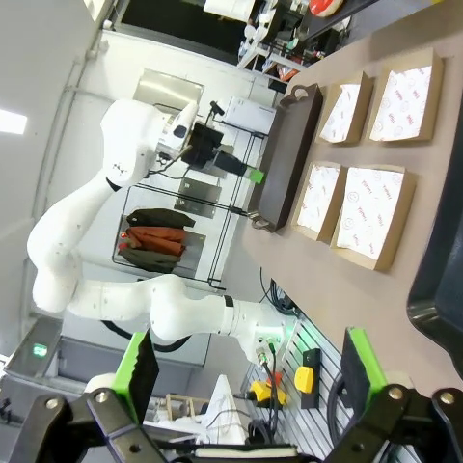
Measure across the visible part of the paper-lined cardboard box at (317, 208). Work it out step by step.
Real size ≈ 15.1 cm
Edges: (309, 237), (330, 162)
Size in pixels = √((330 − 309)² + (237 − 162)²) = 78 px
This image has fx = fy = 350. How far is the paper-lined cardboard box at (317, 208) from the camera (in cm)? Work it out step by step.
Depth = focal length × real size / size in pixels = 350 × 15.1 / 78 = 67.8 cm
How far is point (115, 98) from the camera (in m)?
3.80
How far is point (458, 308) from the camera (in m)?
0.32
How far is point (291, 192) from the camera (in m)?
0.82
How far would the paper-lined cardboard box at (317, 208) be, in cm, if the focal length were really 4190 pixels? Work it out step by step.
Depth = focal length × real size / size in pixels = 4190 × 15.1 / 78 = 811.1 cm
